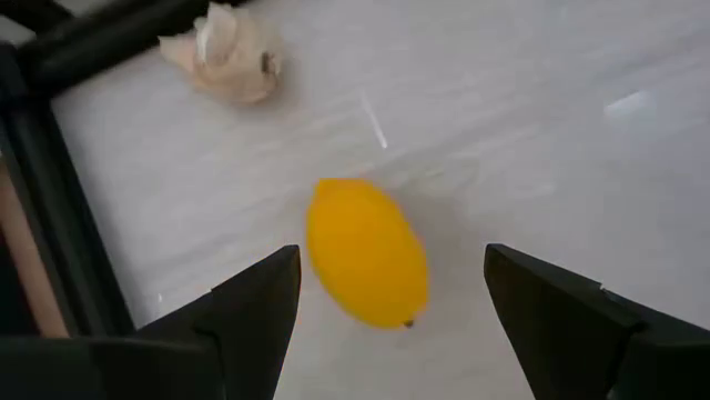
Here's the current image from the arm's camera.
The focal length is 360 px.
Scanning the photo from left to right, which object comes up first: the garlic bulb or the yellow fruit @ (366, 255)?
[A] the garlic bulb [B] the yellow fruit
A
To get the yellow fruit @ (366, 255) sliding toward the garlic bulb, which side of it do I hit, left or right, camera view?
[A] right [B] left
A
